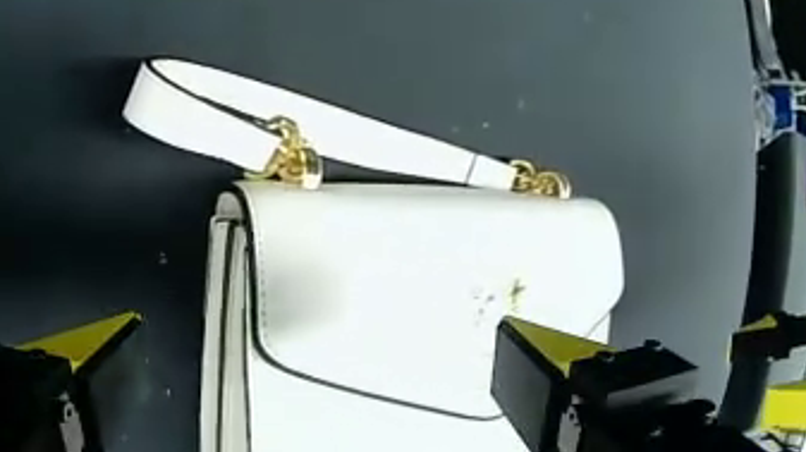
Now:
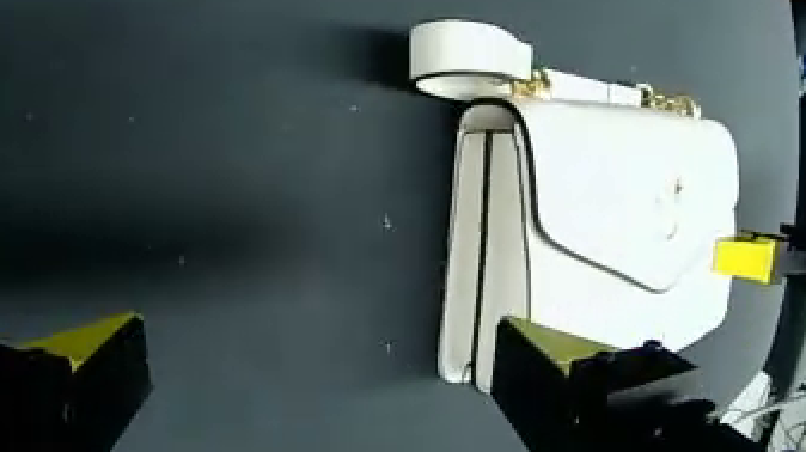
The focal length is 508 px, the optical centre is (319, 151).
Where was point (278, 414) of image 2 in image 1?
hidden
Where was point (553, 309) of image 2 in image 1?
[331, 380]
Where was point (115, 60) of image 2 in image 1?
out of view
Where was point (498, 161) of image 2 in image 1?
moved
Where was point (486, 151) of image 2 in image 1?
moved
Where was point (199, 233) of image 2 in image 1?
out of view
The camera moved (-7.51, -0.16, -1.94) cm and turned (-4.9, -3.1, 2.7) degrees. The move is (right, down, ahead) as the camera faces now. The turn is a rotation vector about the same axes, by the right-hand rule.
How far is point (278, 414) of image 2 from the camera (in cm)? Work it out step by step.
Same point in image 1: hidden, so can't triangulate
Depth by eye ≈ 19.6 cm
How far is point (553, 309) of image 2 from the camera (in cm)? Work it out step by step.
Same point in image 1: (331, 380)
Lens distortion: too large to triangulate
Depth by eye ≈ 17.4 cm
